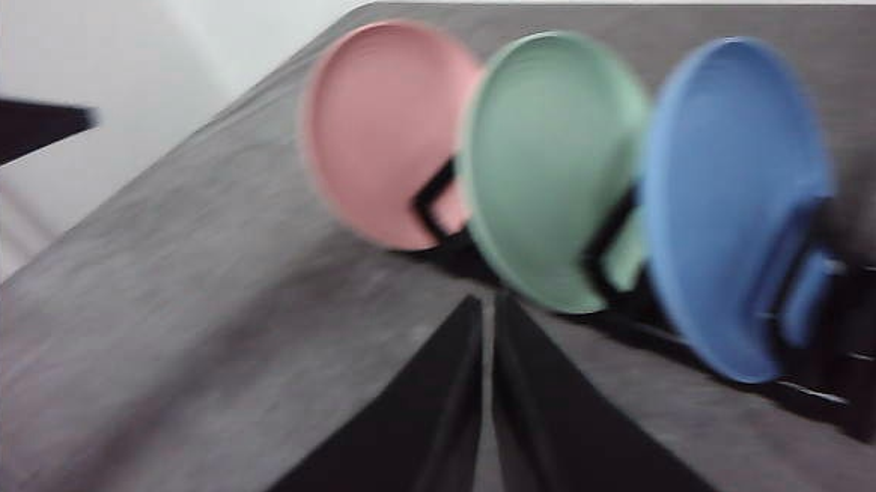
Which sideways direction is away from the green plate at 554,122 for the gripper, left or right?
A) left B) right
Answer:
A
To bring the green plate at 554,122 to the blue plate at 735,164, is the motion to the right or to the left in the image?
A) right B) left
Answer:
A
